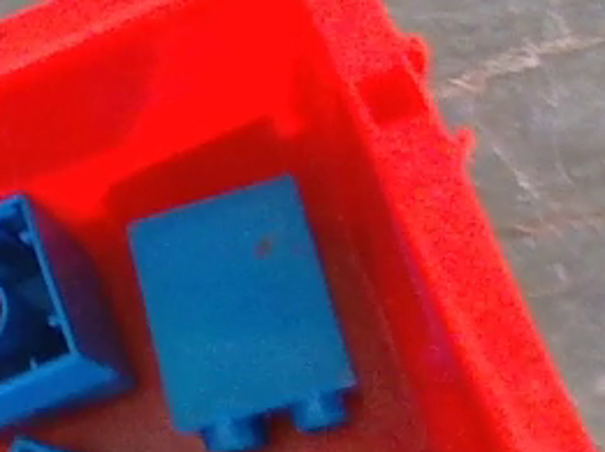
the blue lego at [249, 344] aperture needed: 3.1 cm
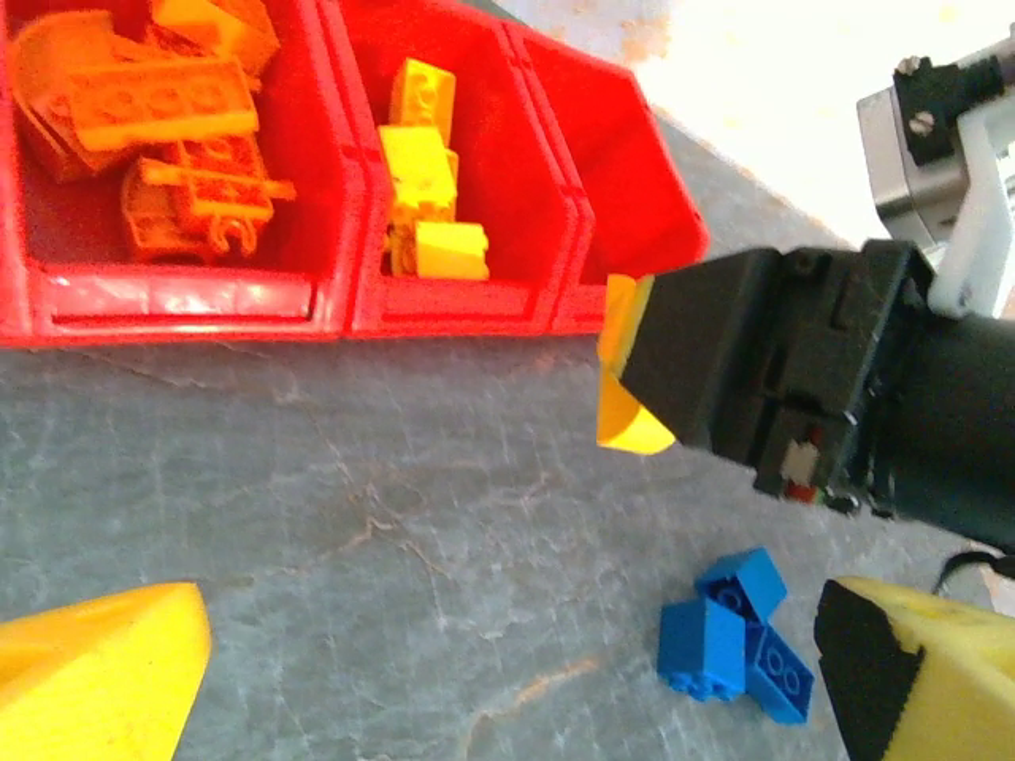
the blue brick at [703, 638] aperture needed: 4.4 cm
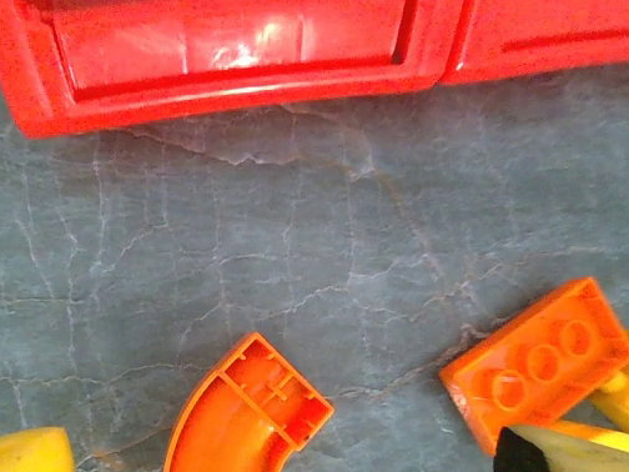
the orange square brick at [526, 375] aperture needed: 3.4 cm
